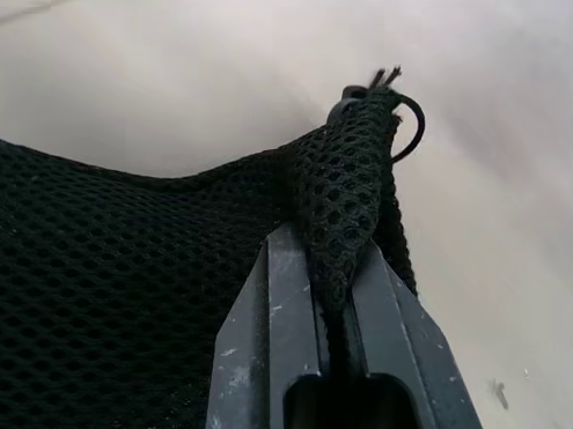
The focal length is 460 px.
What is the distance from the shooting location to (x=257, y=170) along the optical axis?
0.120 metres

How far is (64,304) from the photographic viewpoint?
0.279ft

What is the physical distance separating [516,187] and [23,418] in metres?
0.179

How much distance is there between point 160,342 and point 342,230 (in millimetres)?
44

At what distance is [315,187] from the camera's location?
7.6 centimetres

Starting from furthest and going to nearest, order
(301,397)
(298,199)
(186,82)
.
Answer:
(186,82) → (298,199) → (301,397)

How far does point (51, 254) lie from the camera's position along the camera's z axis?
89mm

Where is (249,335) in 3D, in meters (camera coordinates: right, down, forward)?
(-0.005, 0.016, 0.059)

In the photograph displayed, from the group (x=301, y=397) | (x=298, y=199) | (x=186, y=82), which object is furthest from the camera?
(x=186, y=82)

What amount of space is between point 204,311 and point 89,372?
24mm

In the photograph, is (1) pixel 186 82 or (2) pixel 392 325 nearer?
(2) pixel 392 325

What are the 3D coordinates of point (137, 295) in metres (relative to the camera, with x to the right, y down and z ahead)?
(-0.030, 0.016, 0.089)

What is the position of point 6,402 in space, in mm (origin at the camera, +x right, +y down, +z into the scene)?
(-49, 33, 77)

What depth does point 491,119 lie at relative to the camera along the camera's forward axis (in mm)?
192

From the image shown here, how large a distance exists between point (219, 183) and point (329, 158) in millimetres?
53

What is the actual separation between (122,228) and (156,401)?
3.6cm

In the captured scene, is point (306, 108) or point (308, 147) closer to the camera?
point (308, 147)

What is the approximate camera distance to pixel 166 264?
0.094 m

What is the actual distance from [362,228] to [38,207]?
0.067 m

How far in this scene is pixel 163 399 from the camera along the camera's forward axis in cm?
8.3

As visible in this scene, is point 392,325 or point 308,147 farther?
point 308,147

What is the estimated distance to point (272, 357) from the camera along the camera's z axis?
0.181ft

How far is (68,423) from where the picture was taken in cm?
7.8
